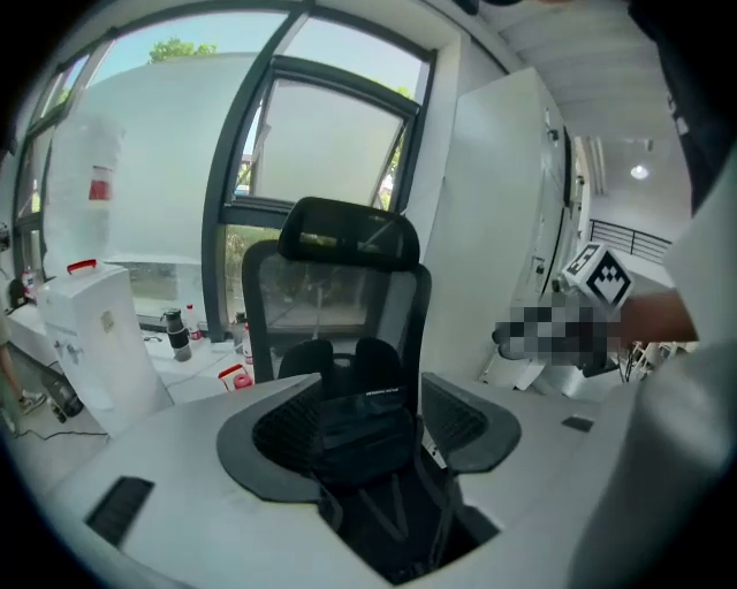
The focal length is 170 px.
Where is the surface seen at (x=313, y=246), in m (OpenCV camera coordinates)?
(-0.135, -0.110, 0.390)

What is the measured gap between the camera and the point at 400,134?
835 mm

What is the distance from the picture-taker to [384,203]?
0.981 metres

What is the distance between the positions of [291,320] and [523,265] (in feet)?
2.040

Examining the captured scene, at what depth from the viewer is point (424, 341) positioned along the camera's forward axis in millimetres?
727

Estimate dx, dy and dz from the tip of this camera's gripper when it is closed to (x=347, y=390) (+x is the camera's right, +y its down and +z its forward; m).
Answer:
(-0.068, 0.192, 0.292)

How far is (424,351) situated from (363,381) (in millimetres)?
391

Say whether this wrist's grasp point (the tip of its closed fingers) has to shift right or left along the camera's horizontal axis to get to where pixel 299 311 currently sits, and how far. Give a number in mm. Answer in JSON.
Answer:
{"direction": "left", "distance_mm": 177}

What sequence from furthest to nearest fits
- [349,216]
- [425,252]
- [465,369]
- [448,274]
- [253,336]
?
[425,252] > [448,274] > [465,369] > [349,216] > [253,336]

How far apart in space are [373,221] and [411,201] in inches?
22.58

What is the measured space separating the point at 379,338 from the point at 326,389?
0.615ft

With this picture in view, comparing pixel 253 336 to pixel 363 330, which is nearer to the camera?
pixel 253 336

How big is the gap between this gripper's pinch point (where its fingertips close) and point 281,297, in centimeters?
35.0

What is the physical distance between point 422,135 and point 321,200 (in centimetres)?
89.9

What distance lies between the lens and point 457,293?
59.0cm

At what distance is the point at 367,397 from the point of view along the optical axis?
0.414 m

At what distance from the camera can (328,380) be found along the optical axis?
0.390 m

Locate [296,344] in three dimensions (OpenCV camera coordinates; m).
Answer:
(-0.176, 0.121, 0.382)

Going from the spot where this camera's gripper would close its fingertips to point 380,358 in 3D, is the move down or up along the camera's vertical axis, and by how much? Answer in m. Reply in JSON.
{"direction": "down", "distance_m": 0.122}

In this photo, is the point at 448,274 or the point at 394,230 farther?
the point at 448,274

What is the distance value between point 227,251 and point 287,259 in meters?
0.625

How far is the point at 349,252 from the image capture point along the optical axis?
0.429m

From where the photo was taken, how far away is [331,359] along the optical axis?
1.325 ft

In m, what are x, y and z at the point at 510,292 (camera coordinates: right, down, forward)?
(0.396, -0.002, 0.417)

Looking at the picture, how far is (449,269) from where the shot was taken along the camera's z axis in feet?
2.061

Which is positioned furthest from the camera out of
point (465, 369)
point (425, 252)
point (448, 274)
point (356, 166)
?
point (356, 166)

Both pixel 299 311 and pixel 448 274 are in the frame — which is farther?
pixel 448 274
